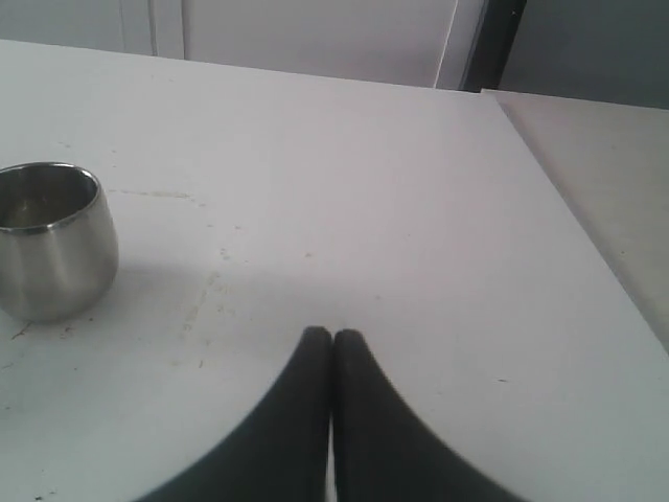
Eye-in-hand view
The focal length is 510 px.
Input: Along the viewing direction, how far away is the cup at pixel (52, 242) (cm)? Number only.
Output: 28.7
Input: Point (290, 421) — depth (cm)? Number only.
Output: 7.9
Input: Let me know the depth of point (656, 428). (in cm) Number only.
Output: 32.4
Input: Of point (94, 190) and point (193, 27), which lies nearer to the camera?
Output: point (94, 190)
